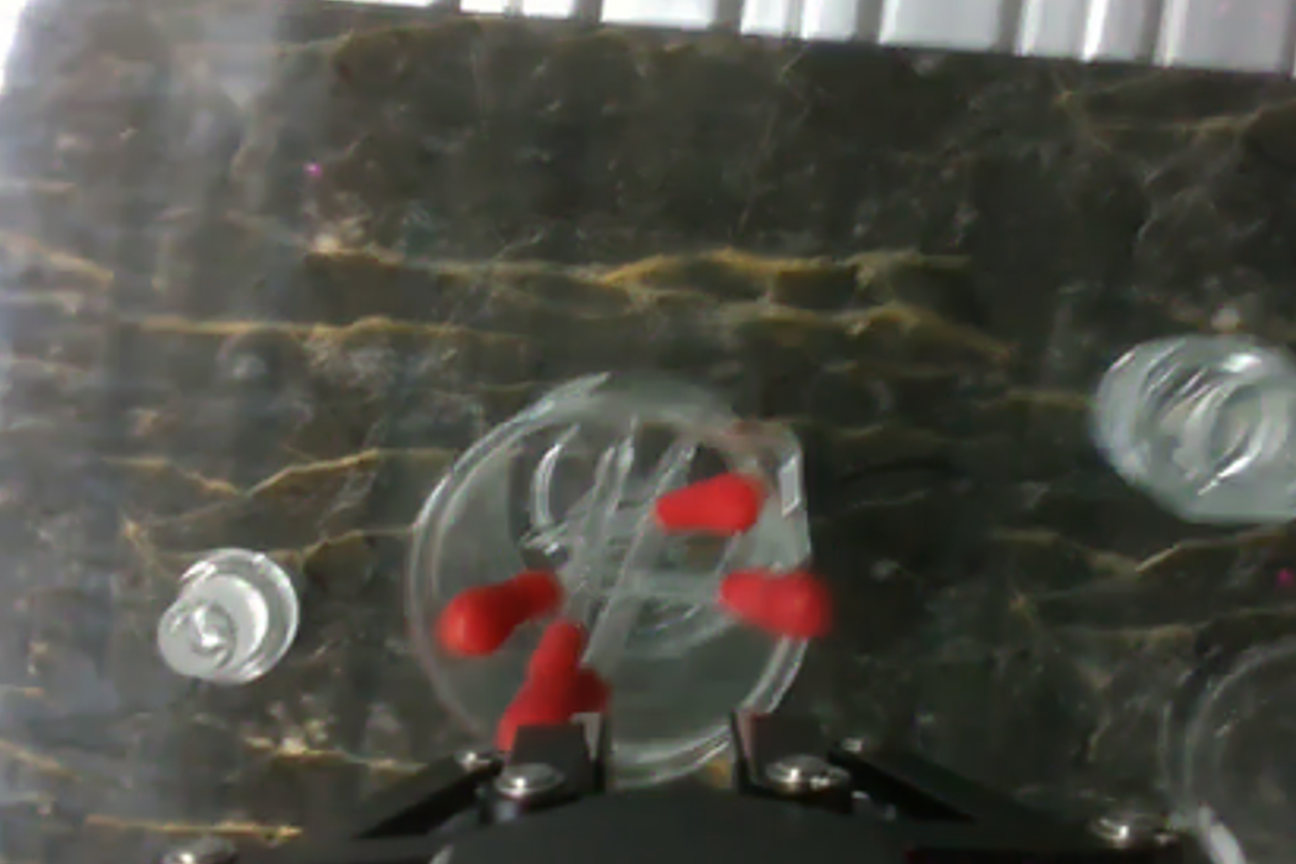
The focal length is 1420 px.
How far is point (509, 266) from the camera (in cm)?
39.7
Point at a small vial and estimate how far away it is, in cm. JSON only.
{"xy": [228, 622], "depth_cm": 40.1}
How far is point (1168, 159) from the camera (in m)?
0.40
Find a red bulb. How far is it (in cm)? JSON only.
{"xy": [783, 600], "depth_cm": 32.1}
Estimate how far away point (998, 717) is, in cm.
40.3
